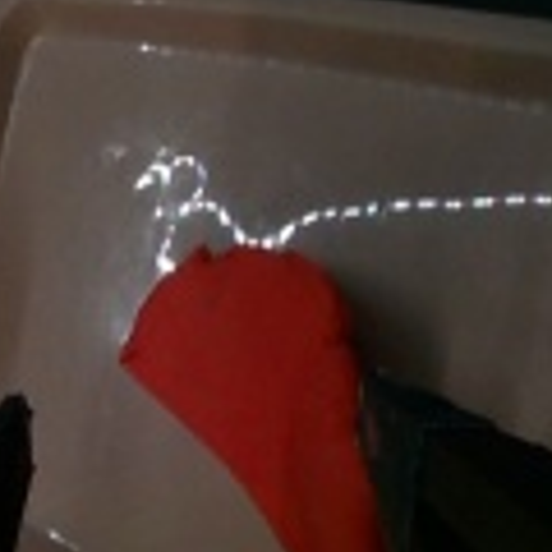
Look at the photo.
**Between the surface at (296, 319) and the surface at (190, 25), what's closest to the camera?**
The surface at (296, 319).

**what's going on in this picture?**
a red object with a rounded end sits over a brownish, tray-like surface with a shiny silvery chain or string on it, and dark gripper parts show at the edges.

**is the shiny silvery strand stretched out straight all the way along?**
no, it curls and loops at its left end and only runs fairly straight toward the right.

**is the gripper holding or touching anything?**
the dark finger on the right looks to be right up against the red object, but it's hard to tell if it's actually gripping it.

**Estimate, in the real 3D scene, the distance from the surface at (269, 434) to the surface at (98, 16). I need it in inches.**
4.7 inches.

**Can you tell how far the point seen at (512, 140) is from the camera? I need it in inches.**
7.7 inches.

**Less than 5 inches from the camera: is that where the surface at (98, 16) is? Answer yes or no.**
No.

